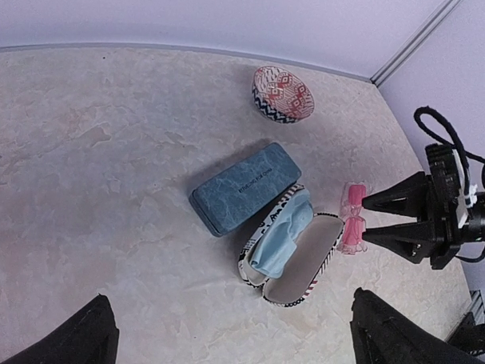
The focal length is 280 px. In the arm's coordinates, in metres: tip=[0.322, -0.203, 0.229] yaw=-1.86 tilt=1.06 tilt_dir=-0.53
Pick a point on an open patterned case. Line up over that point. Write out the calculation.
Open patterned case: pixel (293, 260)
Where the gripper would land: (154, 321)
Gap right in the picture ≈ 0.173 m
Gap up in the picture ≈ 0.081 m
Picture right, in the arm's axes = (cos(yaw), sin(yaw)) = (cos(-1.86), sin(-1.86)) = (-0.285, -0.958)
Picture up, in the arm's axes = (-sin(yaw), cos(yaw)) = (0.958, -0.285)
Move = gap right · picture right + gap up · picture up = 0.173 · (-0.285, -0.958) + 0.081 · (0.958, -0.285) = (0.028, -0.189) m
New position = tip + move = (0.322, -0.203) + (0.028, -0.189) = (0.350, -0.392) m
Length of the move = √(0.028² + (-0.189)²) = 0.191 m
Lined up before moving (within 0.02 m)? 0.191 ≥ 0.02, so no
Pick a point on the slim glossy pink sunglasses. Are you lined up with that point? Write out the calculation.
Slim glossy pink sunglasses: pixel (351, 221)
Where the gripper would land: (154, 321)
Gap right in the picture ≈ 0.295 m
Gap up in the picture ≈ 0.148 m
Picture right, in the arm's axes = (cos(yaw), sin(yaw)) = (cos(-1.86), sin(-1.86)) = (-0.285, -0.958)
Picture up, in the arm's axes = (-sin(yaw), cos(yaw)) = (0.958, -0.285)
Move = gap right · picture right + gap up · picture up = 0.295 · (-0.285, -0.958) + 0.148 · (0.958, -0.285) = (0.058, -0.325) m
New position = tip + move = (0.322, -0.203) + (0.058, -0.325) = (0.380, -0.528) m
Length of the move = √(0.058² + (-0.325)²) = 0.330 m
Lined up (within 0.02 m)? 0.330 ≥ 0.02, so no
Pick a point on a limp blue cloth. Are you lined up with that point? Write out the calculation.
Limp blue cloth: pixel (281, 232)
Where the gripper would land: (154, 321)
Gap right in the picture ≈ 0.148 m
Gap up in the picture ≈ 0.113 m
Picture right, in the arm's axes = (cos(yaw), sin(yaw)) = (cos(-1.86), sin(-1.86)) = (-0.285, -0.958)
Picture up, in the arm's axes = (-sin(yaw), cos(yaw)) = (0.958, -0.285)
Move = gap right · picture right + gap up · picture up = 0.148 · (-0.285, -0.958) + 0.113 · (0.958, -0.285) = (0.066, -0.174) m
New position = tip + move = (0.322, -0.203) + (0.066, -0.174) = (0.388, -0.377) m
Length of the move = √(0.066² + (-0.174)²) = 0.186 m
Lined up (within 0.02 m)? 0.186 ≥ 0.02, so no
